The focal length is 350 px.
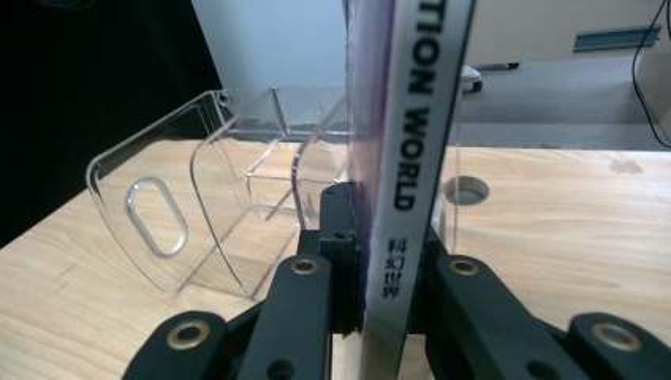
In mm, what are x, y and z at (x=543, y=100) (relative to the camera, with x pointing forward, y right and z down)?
(1556, 950, -405)

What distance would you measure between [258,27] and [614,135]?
149.7cm

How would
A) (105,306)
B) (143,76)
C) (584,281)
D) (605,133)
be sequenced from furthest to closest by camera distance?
(143,76), (605,133), (105,306), (584,281)

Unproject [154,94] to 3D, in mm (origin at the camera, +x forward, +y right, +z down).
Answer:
(1583, -835, -441)

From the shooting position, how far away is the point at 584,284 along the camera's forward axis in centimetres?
25.3

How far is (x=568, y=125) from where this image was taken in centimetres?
138.0

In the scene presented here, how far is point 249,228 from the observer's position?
38.0 cm

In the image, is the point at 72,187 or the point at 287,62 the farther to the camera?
the point at 287,62

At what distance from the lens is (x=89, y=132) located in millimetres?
1371

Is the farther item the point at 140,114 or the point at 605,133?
the point at 140,114

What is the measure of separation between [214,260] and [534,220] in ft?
1.014

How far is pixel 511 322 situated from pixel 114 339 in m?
0.347

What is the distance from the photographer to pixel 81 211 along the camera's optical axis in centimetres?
48.7

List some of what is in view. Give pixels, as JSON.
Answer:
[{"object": "rack", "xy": [197, 214]}]

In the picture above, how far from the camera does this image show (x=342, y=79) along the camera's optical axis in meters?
1.543

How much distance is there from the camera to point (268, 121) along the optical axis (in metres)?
0.315

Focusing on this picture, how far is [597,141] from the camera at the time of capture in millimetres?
1272

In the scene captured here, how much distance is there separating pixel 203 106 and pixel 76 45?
4.458ft
